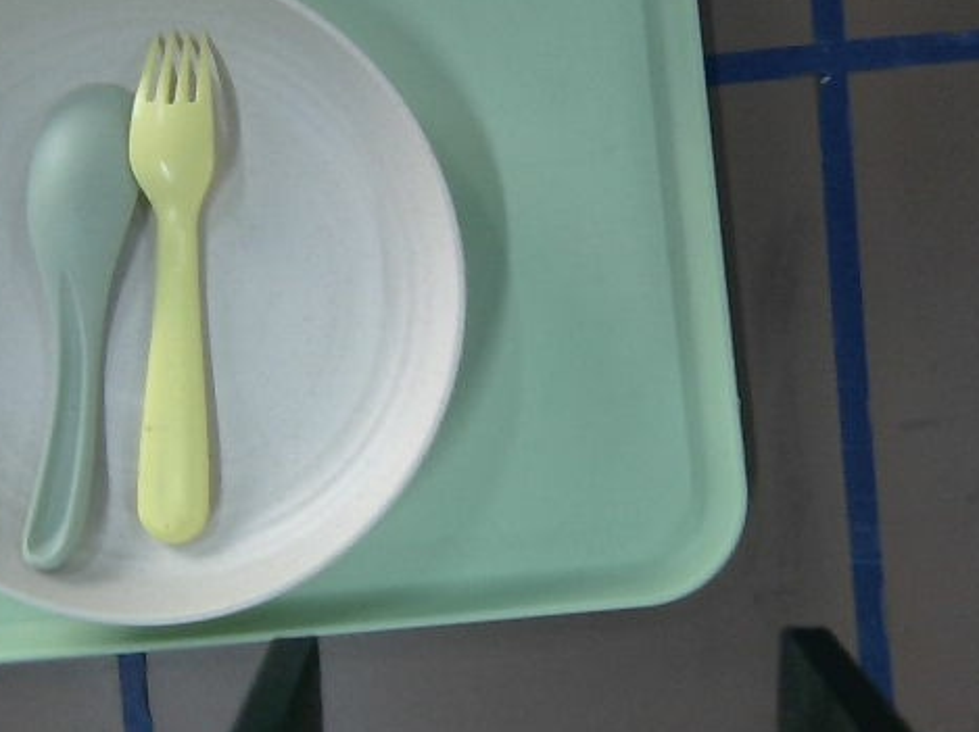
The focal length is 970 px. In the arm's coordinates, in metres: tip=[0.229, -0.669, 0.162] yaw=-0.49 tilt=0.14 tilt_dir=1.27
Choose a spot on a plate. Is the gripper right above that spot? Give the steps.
Plate: at (322, 280)
Going straight down, the gripper lands at: (529, 519)
Error right in the picture ≈ -0.063 m
Error up in the picture ≈ 0.078 m
Picture right, in the arm's axes = (cos(yaw), sin(yaw)) = (cos(-0.49), sin(-0.49)) = (0.882, -0.471)
Picture up, in the arm's axes = (-sin(yaw), cos(yaw)) = (0.471, 0.882)
Move = error right * picture right + error up * picture up = -0.063 * (0.882, -0.471) + 0.078 * (0.471, 0.882) = (-0.019, 0.098) m
New position = tip + move = (0.229, -0.669) + (-0.019, 0.098) = (0.210, -0.571) m
Distance to move = sqrt((-0.019)^2 + 0.098^2) = 0.100 m
Lined up (within 0.02 m)? 0.100 >= 0.02, so no
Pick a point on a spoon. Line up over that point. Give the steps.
Spoon: at (72, 345)
Going straight down, the gripper lands at: (529, 519)
Error right in the picture ≈ -0.142 m
Error up in the picture ≈ 0.059 m
Picture right, in the arm's axes = (cos(yaw), sin(yaw)) = (cos(-0.49), sin(-0.49)) = (0.882, -0.471)
Picture up, in the arm's axes = (-sin(yaw), cos(yaw)) = (0.471, 0.882)
Move = error right * picture right + error up * picture up = -0.142 * (0.882, -0.471) + 0.059 * (0.471, 0.882) = (-0.097, 0.119) m
New position = tip + move = (0.229, -0.669) + (-0.097, 0.119) = (0.132, -0.550) m
Distance to move = sqrt((-0.097)^2 + 0.119^2) = 0.154 m
Lined up to begin with (within 0.02 m)? 0.154 >= 0.02, so no
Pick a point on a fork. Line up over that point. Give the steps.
Fork: at (180, 361)
Going straight down, the gripper lands at: (529, 519)
Error right in the picture ≈ -0.109 m
Error up in the picture ≈ 0.053 m
Picture right, in the arm's axes = (cos(yaw), sin(yaw)) = (cos(-0.49), sin(-0.49)) = (0.882, -0.471)
Picture up, in the arm's axes = (-sin(yaw), cos(yaw)) = (0.471, 0.882)
Move = error right * picture right + error up * picture up = -0.109 * (0.882, -0.471) + 0.053 * (0.471, 0.882) = (-0.071, 0.098) m
New position = tip + move = (0.229, -0.669) + (-0.071, 0.098) = (0.158, -0.571) m
Distance to move = sqrt((-0.071)^2 + 0.098^2) = 0.121 m
Lined up to begin with (within 0.02 m)? 0.121 >= 0.02, so no
